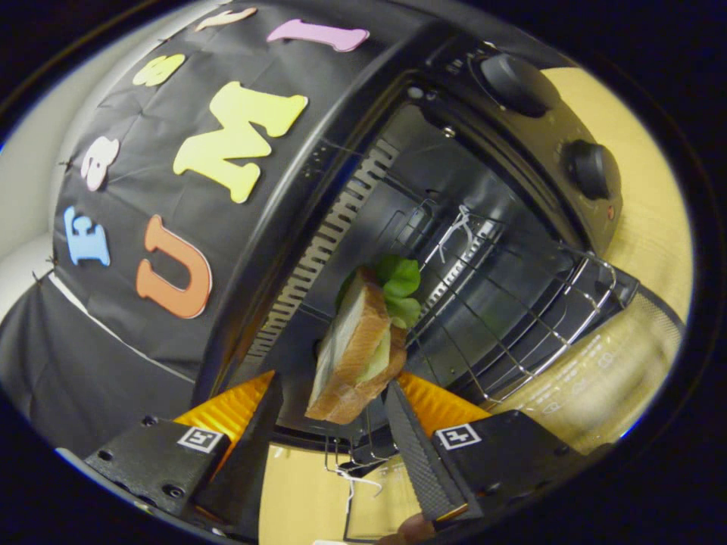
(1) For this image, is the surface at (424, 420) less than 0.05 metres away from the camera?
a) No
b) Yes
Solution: a
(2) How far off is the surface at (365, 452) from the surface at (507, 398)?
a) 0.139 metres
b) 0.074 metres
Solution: a
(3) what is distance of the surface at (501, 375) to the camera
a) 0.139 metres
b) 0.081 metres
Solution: a
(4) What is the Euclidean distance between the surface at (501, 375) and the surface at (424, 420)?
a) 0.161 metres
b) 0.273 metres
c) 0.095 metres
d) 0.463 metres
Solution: c
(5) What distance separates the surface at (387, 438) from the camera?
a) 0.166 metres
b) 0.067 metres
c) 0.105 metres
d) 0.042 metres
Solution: a
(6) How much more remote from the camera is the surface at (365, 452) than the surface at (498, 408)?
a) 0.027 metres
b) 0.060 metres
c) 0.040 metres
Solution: c
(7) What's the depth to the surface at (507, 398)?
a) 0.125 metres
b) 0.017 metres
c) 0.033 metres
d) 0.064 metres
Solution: a
